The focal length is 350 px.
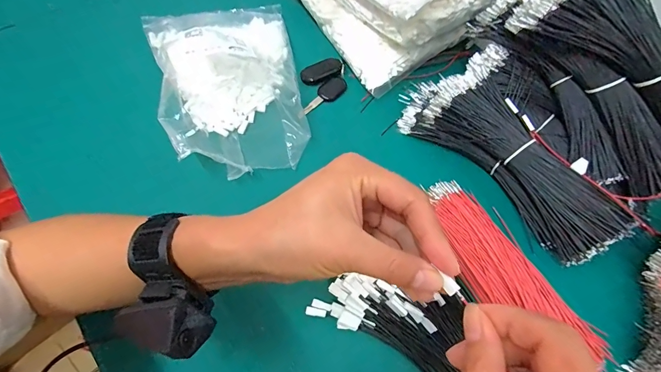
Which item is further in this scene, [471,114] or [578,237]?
[471,114]

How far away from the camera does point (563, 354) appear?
138 millimetres

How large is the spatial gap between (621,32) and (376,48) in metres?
0.248

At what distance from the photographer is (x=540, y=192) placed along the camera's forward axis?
1.195 feet

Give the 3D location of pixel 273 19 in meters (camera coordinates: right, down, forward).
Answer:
(-0.080, -0.236, 0.497)

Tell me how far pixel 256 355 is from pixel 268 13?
0.436 m

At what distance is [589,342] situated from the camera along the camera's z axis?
34.0 centimetres

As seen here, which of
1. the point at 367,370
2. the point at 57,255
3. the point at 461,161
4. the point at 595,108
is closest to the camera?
the point at 57,255

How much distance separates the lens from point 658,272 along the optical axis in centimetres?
33.9

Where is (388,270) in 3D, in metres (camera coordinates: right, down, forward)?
(0.031, 0.045, 0.185)

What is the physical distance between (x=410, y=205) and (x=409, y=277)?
39 mm

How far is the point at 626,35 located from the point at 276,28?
40.1 centimetres

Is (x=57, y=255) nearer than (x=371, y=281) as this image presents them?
Yes

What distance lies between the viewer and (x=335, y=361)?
12.89 inches

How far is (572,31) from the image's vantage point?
1.084 feet

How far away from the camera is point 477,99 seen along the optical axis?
15.01 inches

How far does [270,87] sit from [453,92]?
0.745ft

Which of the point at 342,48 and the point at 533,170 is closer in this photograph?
the point at 533,170

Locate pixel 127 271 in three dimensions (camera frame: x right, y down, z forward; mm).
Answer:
(-146, 62, 251)

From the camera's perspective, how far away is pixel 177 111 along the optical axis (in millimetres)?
355

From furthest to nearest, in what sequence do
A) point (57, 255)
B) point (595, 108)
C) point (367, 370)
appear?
point (595, 108), point (367, 370), point (57, 255)

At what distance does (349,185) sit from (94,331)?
0.247 meters

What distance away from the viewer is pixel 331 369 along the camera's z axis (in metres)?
0.325
